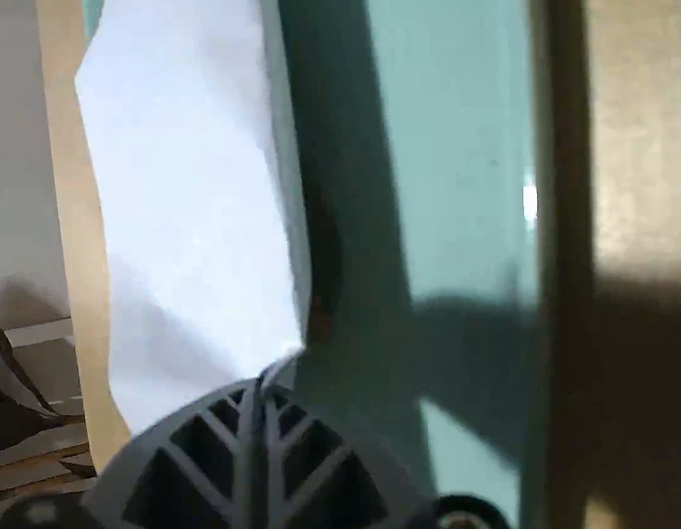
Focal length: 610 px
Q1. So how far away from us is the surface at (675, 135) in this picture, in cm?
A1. 8.5cm.

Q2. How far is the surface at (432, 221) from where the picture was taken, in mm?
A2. Looks like 127mm.

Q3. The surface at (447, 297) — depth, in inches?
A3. 5.0in or so.

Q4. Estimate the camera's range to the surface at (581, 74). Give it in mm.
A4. 95mm, roughly.

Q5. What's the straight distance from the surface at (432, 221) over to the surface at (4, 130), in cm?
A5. It's about 153.8cm.

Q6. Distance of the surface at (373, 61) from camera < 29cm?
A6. yes

